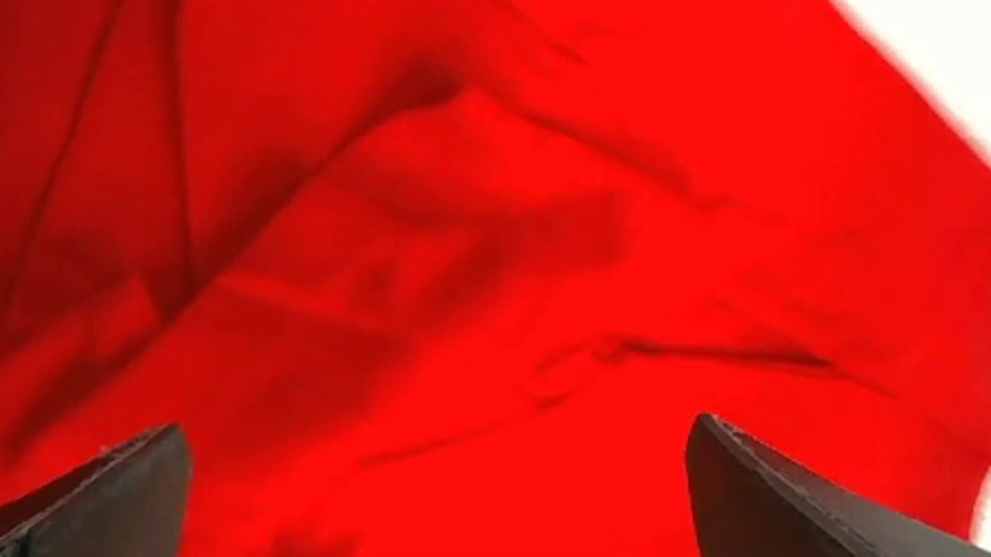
- the red fabric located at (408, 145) from gripper fingertips: 3.9 inches
